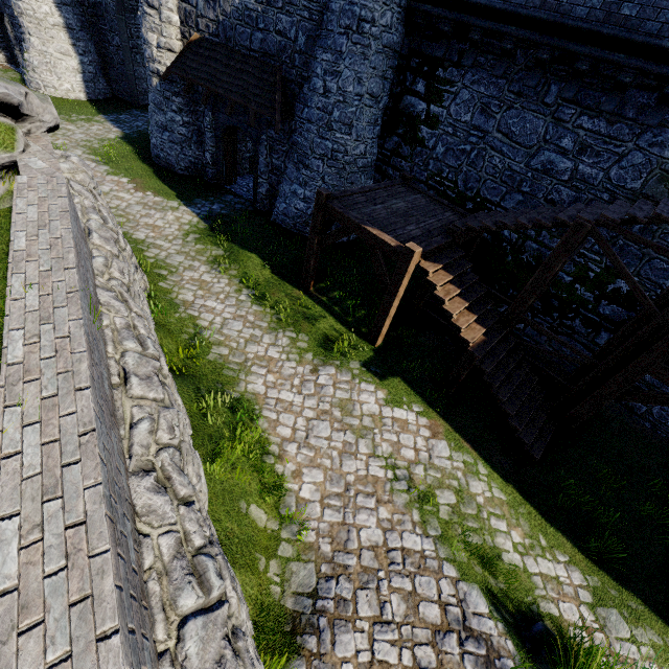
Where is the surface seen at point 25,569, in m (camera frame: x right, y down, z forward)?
(-1.54, 1.17, 1.67)

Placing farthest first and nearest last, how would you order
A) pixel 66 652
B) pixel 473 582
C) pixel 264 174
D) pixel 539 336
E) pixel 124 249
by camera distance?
pixel 264 174 → pixel 539 336 → pixel 124 249 → pixel 473 582 → pixel 66 652

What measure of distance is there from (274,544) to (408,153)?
41.6 ft

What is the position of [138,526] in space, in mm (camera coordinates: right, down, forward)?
(-1617, 1583, 2760)

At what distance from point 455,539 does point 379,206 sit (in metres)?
8.09

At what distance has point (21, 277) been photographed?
2996 millimetres

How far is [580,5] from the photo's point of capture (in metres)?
7.59

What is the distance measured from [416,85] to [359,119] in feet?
7.93

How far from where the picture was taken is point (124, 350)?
4.01 m

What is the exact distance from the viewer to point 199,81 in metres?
12.7

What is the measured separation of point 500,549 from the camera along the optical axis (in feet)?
21.0

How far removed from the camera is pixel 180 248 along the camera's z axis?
11.8m

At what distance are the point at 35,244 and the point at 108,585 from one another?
3293 millimetres

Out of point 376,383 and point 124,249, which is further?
point 376,383

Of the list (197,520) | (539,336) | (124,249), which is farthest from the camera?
(539,336)

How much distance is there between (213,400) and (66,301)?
4.37m

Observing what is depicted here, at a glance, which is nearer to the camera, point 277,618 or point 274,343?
point 277,618

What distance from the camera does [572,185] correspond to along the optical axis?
30.7 ft

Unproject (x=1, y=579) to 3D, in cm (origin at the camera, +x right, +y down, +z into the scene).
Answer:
(-162, 119, 163)

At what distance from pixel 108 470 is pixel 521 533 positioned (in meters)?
7.60

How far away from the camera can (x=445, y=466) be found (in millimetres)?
7363

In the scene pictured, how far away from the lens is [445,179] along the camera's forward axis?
1169 cm

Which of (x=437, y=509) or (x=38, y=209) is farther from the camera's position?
(x=437, y=509)
